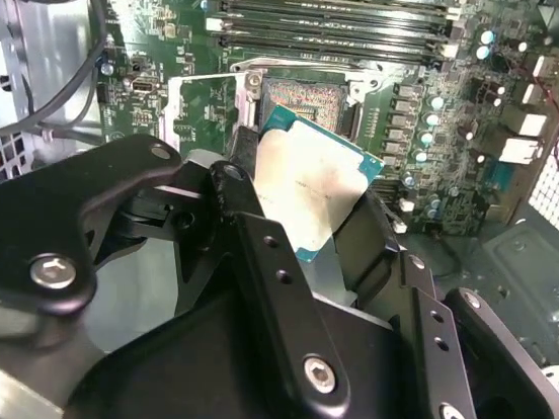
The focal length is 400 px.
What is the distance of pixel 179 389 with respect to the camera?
2.30 inches

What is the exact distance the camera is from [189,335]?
6.7cm

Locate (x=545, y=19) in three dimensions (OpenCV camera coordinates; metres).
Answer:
(0.173, -0.124, 0.256)

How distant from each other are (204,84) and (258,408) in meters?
0.249

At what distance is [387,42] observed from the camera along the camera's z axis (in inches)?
10.28

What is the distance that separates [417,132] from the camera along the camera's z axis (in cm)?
29.4

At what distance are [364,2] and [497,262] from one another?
19.3 cm

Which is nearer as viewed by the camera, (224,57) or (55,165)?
(55,165)

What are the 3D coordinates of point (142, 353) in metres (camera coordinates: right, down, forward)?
(-0.021, 0.022, 0.061)

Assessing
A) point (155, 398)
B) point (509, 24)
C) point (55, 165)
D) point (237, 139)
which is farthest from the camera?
point (509, 24)

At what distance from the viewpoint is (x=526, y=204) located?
0.932ft

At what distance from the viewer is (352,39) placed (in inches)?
10.24

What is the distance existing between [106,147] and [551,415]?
114 mm

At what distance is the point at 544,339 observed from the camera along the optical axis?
0.219 metres

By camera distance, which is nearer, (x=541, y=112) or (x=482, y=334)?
(x=482, y=334)

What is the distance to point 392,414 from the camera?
2.80 inches

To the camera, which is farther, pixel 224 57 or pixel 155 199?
pixel 224 57

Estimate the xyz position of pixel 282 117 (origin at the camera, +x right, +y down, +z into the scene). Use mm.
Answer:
(1, -31, 134)

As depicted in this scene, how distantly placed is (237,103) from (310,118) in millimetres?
54

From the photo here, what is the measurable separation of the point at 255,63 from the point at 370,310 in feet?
0.665

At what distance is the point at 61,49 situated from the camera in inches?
10.80

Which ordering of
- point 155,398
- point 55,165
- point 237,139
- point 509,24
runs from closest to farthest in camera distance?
point 155,398, point 55,165, point 237,139, point 509,24

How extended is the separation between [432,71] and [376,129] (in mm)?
54
